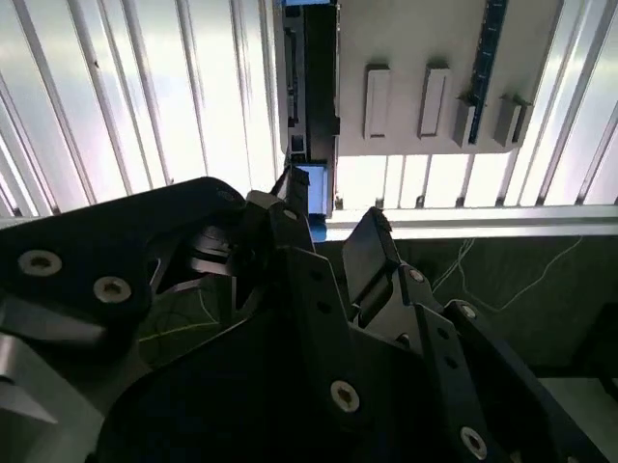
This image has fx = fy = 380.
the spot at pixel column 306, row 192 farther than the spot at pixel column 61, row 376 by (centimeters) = 7.8
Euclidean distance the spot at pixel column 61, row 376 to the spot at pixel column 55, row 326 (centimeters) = 0.8
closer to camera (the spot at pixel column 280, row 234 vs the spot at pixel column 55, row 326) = spot at pixel column 55, row 326
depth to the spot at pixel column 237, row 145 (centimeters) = 34.3
